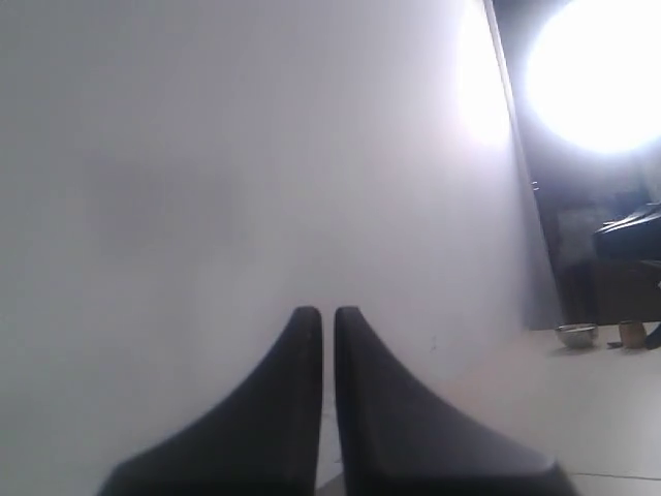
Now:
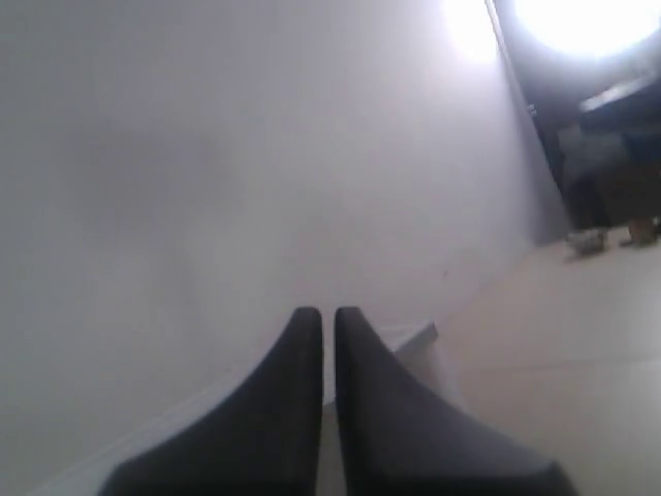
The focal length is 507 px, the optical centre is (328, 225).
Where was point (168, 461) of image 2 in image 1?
on the gripper
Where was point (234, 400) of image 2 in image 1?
on the gripper
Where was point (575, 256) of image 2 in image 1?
[563, 349]
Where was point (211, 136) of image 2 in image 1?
[231, 184]
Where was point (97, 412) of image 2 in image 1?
[74, 448]
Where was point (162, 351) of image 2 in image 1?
[148, 393]
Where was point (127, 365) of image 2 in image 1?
[112, 402]
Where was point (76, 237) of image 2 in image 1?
[88, 267]
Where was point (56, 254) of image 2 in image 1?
[65, 282]
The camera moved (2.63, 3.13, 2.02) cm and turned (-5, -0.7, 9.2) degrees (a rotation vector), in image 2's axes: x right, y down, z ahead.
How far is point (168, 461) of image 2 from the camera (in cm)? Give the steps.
Match in image 1: it moves with the camera, so can't triangulate
Depth ≈ 5.5 cm
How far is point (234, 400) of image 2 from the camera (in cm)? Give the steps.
Match in image 1: it moves with the camera, so can't triangulate
Depth ≈ 7.5 cm
